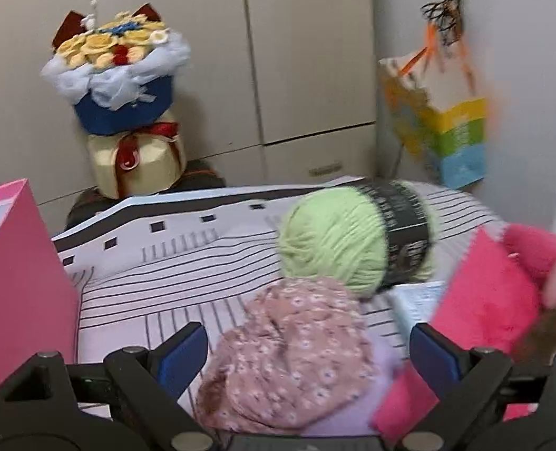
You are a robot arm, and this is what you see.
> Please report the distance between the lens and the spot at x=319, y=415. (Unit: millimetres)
The estimated depth of the spot at x=319, y=415 from the camera is 153mm.
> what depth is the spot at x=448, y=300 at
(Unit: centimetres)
In camera coordinates, the spot at x=448, y=300 has a depth of 19.6cm.
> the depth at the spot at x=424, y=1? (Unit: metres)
The estimated depth of the spot at x=424, y=1 from the camera is 0.758m.
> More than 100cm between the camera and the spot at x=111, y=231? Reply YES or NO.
NO
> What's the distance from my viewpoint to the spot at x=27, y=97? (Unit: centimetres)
The range from the camera to the spot at x=27, y=97 is 74.9cm.
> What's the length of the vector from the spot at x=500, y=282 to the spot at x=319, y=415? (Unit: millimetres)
A string stretched from the spot at x=500, y=282 to the spot at x=319, y=415 would measure 152mm.
